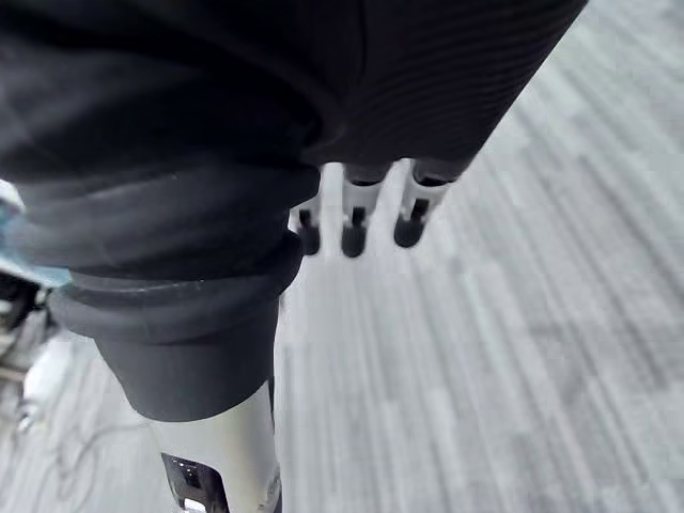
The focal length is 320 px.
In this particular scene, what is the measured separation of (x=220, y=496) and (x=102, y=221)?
10.7 cm

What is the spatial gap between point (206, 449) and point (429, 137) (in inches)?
3.53

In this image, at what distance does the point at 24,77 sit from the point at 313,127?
3.3cm

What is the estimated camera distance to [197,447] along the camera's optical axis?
80 millimetres

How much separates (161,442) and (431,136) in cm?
9.2

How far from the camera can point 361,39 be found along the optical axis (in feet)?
0.138

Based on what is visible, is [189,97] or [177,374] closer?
[189,97]

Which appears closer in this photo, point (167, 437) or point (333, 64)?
point (333, 64)

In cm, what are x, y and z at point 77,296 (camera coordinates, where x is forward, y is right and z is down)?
(5.2, -4.1, 0.4)

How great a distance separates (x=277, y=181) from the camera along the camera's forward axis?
0.157 ft

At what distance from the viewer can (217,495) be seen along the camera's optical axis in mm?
108

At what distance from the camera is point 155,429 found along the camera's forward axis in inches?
2.94

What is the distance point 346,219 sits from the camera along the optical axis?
14.6 cm

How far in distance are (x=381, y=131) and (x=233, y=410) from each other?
0.224 ft

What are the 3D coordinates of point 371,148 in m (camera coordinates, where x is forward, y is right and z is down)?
(0.063, 0.007, -0.024)

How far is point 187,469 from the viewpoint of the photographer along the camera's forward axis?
0.323 feet

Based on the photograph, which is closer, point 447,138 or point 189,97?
point 189,97

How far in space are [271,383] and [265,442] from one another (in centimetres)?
2.0

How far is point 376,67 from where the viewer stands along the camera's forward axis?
0.047 m

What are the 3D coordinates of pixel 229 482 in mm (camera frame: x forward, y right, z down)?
(106, -35, 70)

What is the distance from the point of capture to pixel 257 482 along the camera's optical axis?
0.114 metres
